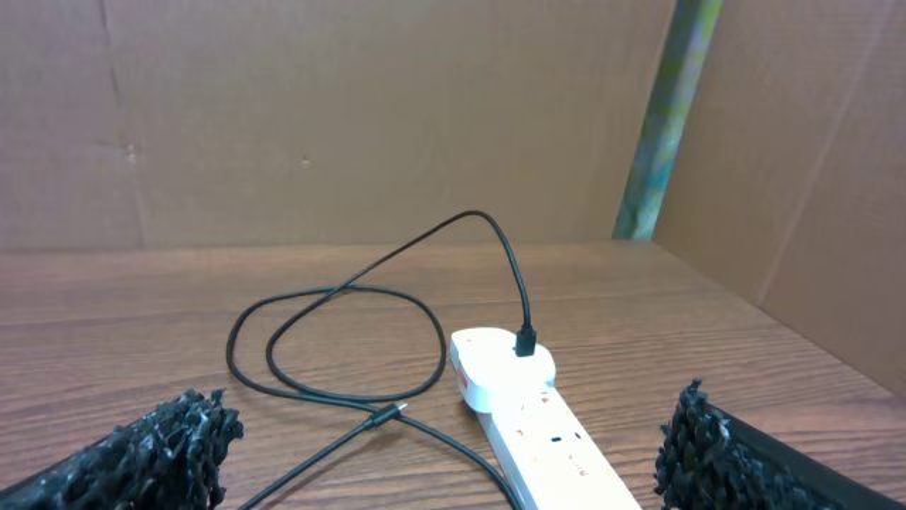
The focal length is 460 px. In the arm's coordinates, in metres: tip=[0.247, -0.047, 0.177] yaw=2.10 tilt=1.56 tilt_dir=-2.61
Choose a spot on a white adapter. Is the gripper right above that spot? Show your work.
White adapter: pixel (561, 475)
Where the gripper would land: below the picture
Error right in the picture ≈ 0.083 m
Error up in the picture ≈ 0.125 m
Picture right, in the arm's axes = (cos(yaw), sin(yaw)) = (cos(2.10), sin(2.10)) = (-0.505, 0.863)
Picture up, in the arm's axes = (-sin(yaw), cos(yaw)) = (-0.863, -0.505)
Move = error right × picture right + error up × picture up = 0.083 × (-0.505, 0.863) + 0.125 × (-0.863, -0.505) = (-0.150, 0.009) m
Goal = tip + move = (0.247, -0.047) + (-0.150, 0.009) = (0.097, -0.038) m
Distance to move = √((-0.150)² + 0.009²) = 0.150 m
Lined up (within 0.02 m)? 0.150 ≥ 0.02, so no
